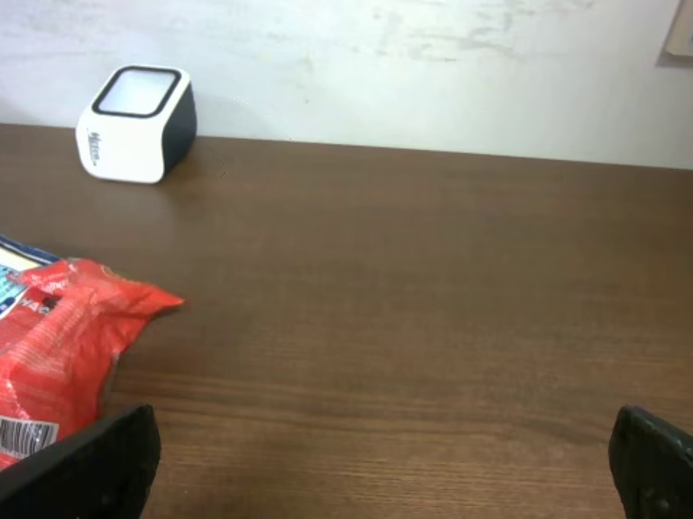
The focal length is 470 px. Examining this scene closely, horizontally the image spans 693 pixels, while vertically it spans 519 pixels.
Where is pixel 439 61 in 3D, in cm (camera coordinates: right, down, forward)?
(11.1, -23.5, 54.6)

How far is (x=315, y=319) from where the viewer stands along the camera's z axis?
350mm

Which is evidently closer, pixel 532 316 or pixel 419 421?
pixel 419 421

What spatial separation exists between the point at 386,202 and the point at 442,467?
0.980ft

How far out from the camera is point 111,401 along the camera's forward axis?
0.29 metres

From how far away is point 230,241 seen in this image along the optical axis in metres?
0.43

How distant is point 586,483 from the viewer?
248 millimetres

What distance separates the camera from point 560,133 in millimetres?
582

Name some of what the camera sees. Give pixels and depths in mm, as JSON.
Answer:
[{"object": "white barcode label", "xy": [9, 430], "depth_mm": 238}]

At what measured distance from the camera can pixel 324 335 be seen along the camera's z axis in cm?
33.7

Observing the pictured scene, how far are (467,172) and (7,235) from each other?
470 mm

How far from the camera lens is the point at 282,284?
383 millimetres

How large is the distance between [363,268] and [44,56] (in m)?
0.49

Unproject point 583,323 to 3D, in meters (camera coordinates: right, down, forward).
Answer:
(0.185, 0.050, 0.351)

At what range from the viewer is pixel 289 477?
251mm

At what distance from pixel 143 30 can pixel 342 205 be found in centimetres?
31.9

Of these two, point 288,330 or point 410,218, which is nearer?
point 288,330

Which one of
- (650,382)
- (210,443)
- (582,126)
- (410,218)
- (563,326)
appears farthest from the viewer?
(582,126)
